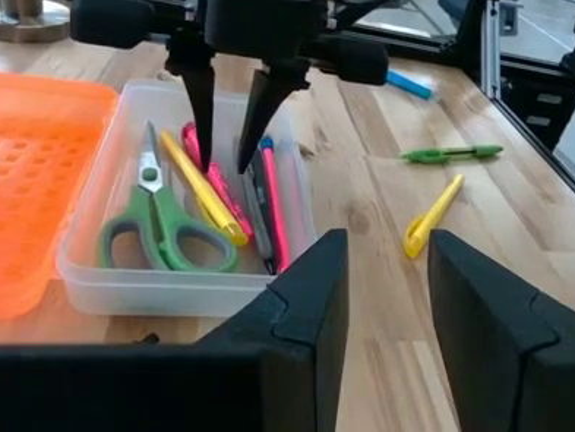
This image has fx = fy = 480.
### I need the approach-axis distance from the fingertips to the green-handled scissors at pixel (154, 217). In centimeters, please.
17.0 cm

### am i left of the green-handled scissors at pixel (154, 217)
no

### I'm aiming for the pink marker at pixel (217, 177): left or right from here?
left

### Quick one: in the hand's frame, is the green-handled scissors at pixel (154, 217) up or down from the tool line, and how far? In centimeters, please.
down: 7.1 cm

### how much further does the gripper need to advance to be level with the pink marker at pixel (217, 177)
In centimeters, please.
23.1 cm

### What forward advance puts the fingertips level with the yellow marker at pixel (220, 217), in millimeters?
183 mm

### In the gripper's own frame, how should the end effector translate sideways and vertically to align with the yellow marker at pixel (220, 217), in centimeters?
left: 9.6 cm; down: 7.7 cm

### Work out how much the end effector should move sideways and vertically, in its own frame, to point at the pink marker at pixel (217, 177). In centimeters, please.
left: 11.0 cm; down: 6.8 cm

